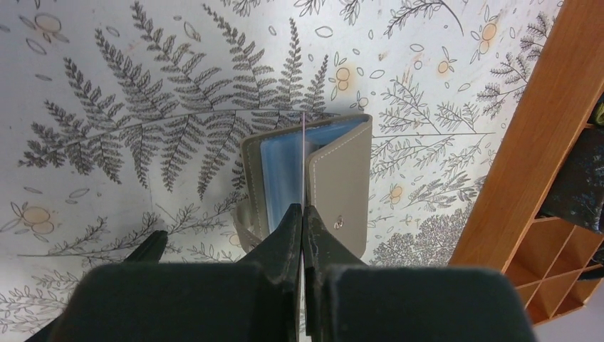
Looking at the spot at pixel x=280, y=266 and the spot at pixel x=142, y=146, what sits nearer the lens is the spot at pixel x=280, y=266.
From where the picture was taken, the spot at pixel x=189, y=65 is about 15 centimeters away.
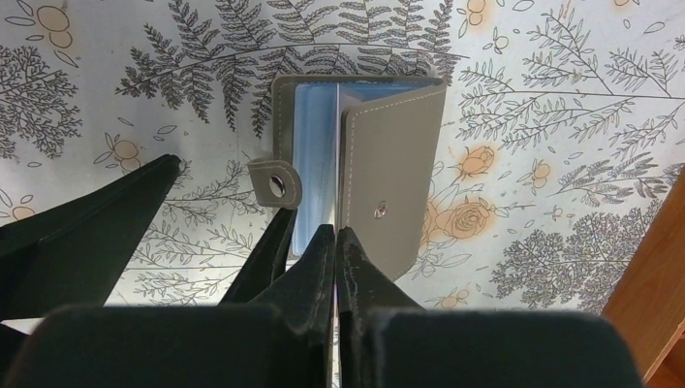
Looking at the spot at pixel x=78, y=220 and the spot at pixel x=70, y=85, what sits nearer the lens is the spot at pixel x=78, y=220.
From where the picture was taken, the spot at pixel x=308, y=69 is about 19 centimeters away.
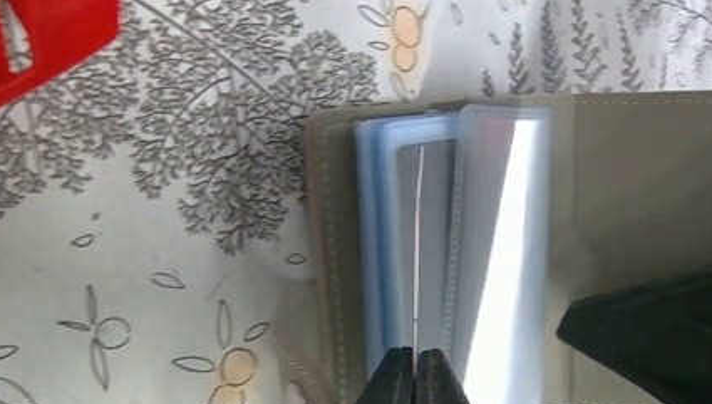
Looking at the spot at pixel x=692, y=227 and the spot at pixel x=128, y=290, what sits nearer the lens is the spot at pixel x=128, y=290.
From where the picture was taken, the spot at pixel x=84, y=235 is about 14 centimeters away.
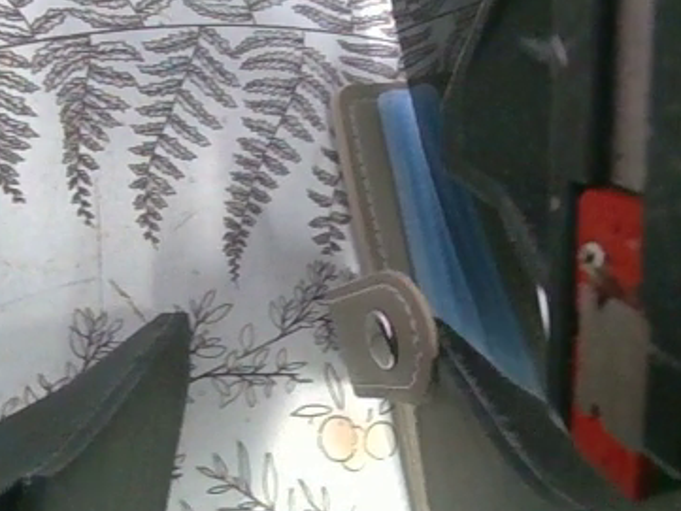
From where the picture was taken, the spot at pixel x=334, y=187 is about 17 centimeters away.
